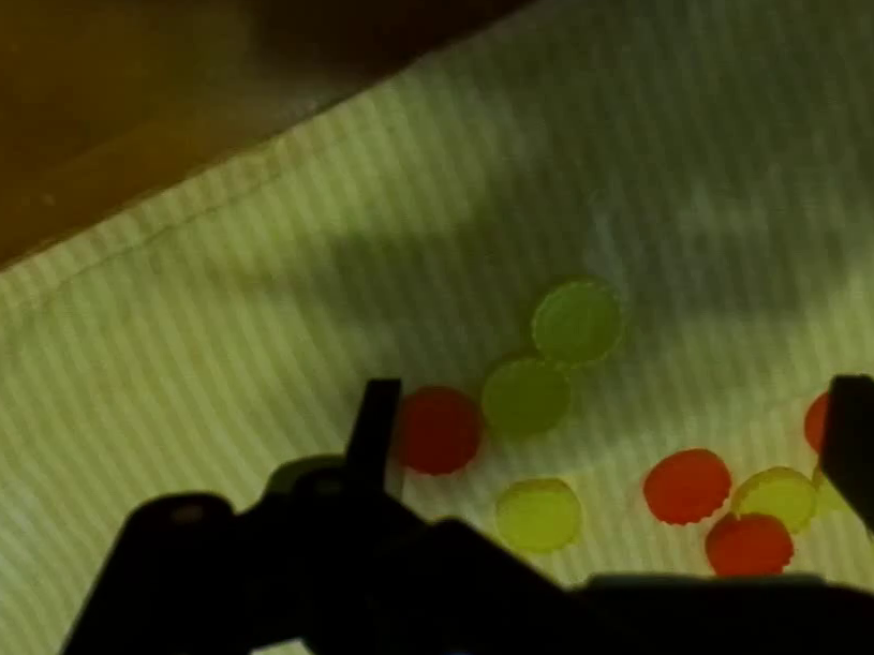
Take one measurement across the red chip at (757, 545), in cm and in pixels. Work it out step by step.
Physical size ~ 3.3 cm
Edges: (705, 545), (794, 545)
Size in the image = 794 - 705 = 89 px
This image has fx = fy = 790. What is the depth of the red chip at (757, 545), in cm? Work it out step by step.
Depth = focal length * physical size / size in the image = 790 * 3.3 / 89 = 29.3 cm
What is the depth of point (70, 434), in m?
0.27
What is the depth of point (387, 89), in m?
0.24
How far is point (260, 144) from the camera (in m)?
0.24
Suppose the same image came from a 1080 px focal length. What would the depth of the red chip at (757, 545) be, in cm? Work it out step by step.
Depth = focal length * physical size / size in the image = 1080 * 3.3 / 89 = 40.0 cm
